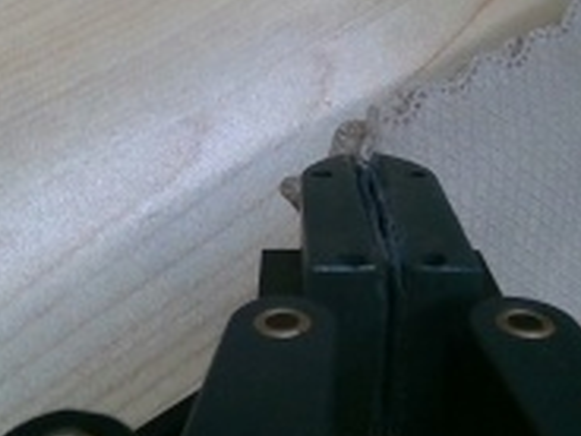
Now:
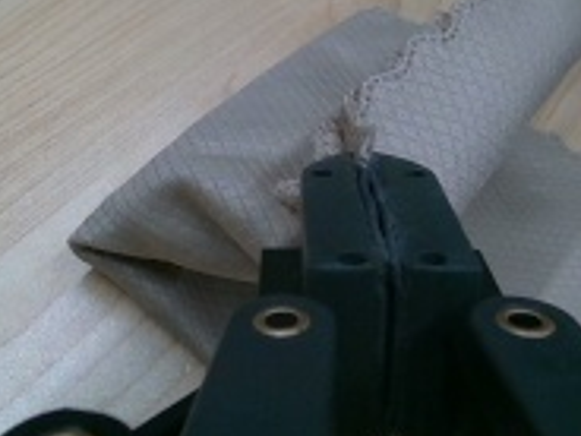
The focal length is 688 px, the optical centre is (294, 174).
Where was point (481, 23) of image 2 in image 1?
moved
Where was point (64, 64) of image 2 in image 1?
hidden
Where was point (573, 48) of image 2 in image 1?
moved
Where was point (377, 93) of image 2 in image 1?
moved
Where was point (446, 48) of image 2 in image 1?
moved
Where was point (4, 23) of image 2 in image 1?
hidden
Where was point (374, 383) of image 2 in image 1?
on the gripper
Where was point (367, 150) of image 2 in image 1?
moved
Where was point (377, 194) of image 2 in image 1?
on the gripper
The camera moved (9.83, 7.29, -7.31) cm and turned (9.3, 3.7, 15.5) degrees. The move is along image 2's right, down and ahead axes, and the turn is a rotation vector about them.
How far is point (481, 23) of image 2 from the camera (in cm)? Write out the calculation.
Same point in image 1: it moved, so can't triangulate
Estimated depth ≈ 13.2 cm
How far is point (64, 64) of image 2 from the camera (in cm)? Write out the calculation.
Same point in image 1: hidden, so can't triangulate
Estimated depth ≈ 21.0 cm
